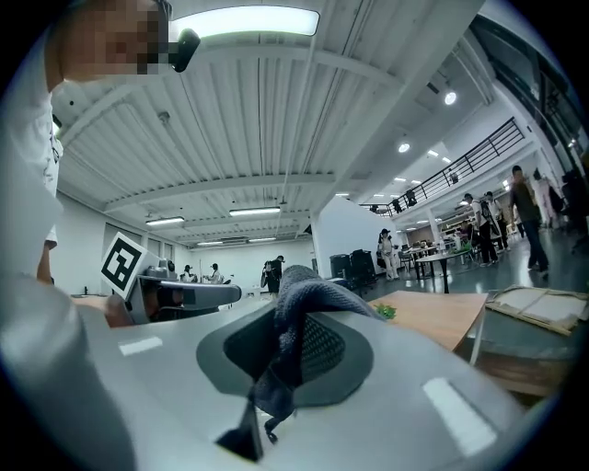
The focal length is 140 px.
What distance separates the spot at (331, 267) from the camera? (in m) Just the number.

4.12

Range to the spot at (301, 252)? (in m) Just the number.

6.06

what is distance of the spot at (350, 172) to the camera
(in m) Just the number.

2.31

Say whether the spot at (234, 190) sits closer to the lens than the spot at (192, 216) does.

yes

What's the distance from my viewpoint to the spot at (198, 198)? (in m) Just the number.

2.86

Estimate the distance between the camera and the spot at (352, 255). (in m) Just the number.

4.03

